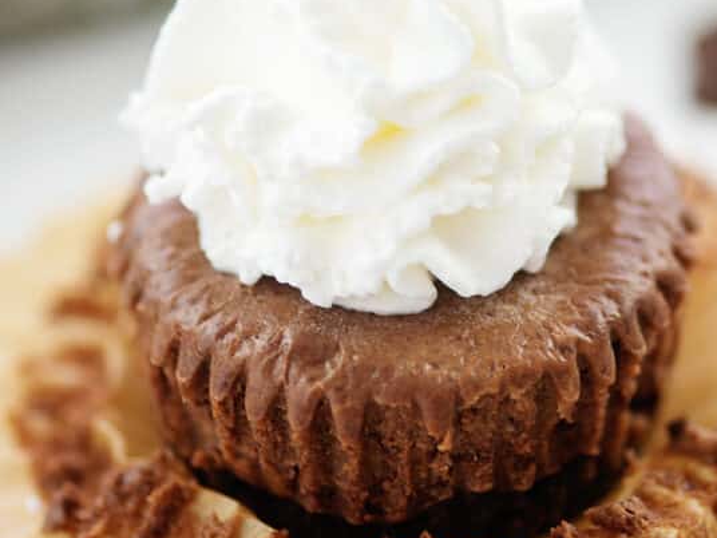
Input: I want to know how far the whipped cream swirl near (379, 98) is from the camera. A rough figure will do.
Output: 21 centimetres
